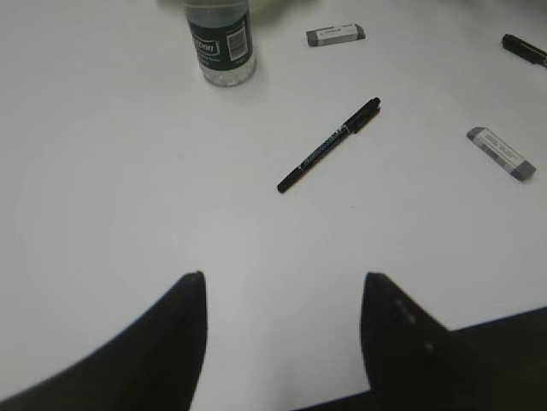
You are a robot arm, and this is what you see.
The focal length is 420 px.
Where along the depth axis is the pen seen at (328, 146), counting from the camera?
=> 38.9cm
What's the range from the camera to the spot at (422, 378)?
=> 7.5cm
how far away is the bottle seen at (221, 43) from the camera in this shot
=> 38.5cm
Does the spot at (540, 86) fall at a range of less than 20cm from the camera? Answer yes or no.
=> no
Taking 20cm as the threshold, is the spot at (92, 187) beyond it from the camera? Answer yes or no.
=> yes
